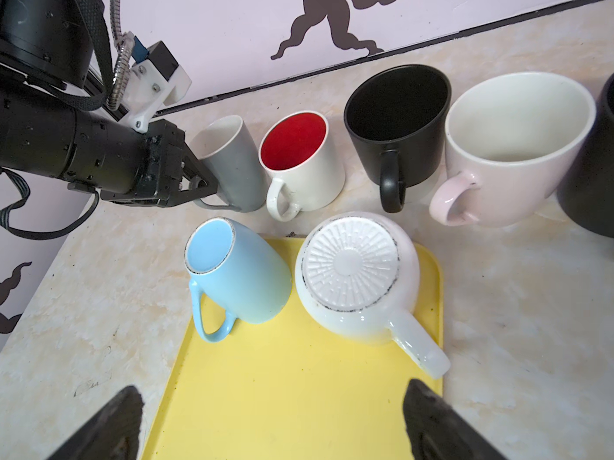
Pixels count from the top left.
Suppose the image were accidentally flipped horizontally. Would the white mug at (x=302, y=148) then show up to the right or left of the black mug at (x=395, y=110)?
[A] left
[B] right
[B] right
If the white mug at (x=302, y=148) tows the black mug at (x=395, y=110) behind it, which way is the pair heading in the image, right or left?
[A] right
[B] left
[B] left
